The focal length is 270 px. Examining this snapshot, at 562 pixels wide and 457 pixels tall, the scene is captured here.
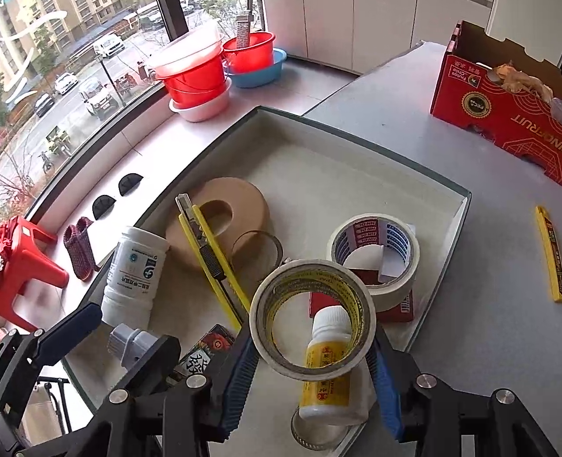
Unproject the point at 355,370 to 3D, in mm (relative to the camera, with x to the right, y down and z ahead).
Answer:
(34, 66, 112)

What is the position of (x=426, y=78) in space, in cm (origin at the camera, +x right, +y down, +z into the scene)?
(20.5, -23.2, 31.9)

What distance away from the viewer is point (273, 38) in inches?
45.23

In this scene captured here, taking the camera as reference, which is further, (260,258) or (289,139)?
(289,139)

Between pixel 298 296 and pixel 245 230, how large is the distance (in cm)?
5.8

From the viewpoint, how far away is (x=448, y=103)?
0.242 meters

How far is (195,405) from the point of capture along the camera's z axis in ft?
0.207

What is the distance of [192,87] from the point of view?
1.081 m

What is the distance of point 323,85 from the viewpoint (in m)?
1.253

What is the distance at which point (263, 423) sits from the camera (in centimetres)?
13.9

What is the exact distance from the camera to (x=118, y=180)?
1.151 m

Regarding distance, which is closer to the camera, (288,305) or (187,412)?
(187,412)

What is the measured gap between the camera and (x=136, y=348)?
0.135 m

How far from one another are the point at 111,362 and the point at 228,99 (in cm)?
132.5

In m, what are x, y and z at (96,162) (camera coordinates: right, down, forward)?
(-0.947, -0.360, 1.134)

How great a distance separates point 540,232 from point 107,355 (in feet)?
1.343

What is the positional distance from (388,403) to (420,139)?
0.860 feet

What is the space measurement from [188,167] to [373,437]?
0.242 metres

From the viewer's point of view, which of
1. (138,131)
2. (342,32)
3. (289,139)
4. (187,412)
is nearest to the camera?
(187,412)

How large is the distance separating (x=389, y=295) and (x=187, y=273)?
14.7 centimetres

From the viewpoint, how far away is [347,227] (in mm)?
154

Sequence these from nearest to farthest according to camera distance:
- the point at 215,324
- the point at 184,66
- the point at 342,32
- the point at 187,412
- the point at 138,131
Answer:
the point at 187,412 < the point at 215,324 < the point at 184,66 < the point at 342,32 < the point at 138,131
